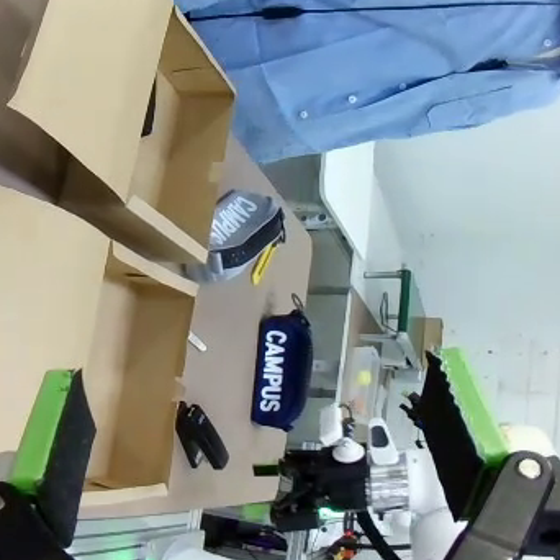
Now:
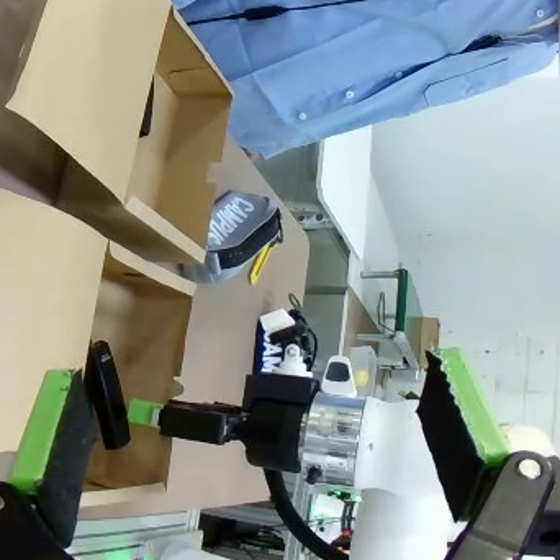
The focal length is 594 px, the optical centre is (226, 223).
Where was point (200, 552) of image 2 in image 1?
[202, 552]
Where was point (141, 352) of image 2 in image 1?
[143, 353]
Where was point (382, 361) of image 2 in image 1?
[385, 361]
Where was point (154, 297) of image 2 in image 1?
[156, 297]
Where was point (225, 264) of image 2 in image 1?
[227, 264]
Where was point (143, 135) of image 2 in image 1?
[145, 134]
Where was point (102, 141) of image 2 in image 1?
[104, 140]
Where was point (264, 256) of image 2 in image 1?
[267, 256]
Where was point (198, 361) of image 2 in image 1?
[200, 361]
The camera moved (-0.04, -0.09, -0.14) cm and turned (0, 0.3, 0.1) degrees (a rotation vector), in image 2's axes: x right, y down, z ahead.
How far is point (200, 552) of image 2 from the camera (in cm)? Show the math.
Match in image 1: (202, 552)
Lens distortion: too large to triangulate
Depth by eye ≈ 102.2 cm
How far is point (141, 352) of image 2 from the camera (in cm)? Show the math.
Match in image 1: (143, 353)
Lens distortion: small
With the camera's turn undone = (143, 353) rotated by (0, -0.3, -0.1) degrees = (140, 353)
Disparity in x = 140 − 141 = -1 px, too small to triangulate
Depth by eye ≈ 68.6 cm
